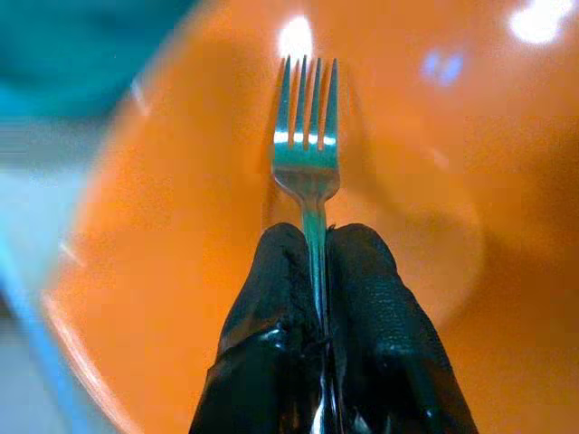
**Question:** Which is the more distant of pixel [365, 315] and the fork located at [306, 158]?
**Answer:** The fork located at [306, 158], by depth.

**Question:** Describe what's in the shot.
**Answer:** A wrist-camera view of two black gripper fingers and a metal fork over a shiny, blurry orange surface, with a teal object at the top left.

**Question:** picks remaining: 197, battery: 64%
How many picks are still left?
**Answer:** 197 picks

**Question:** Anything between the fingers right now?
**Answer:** Yes, a metal fork is between the fingers.

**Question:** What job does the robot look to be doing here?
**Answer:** It seems to be picking up or placing a piece of cutlery.

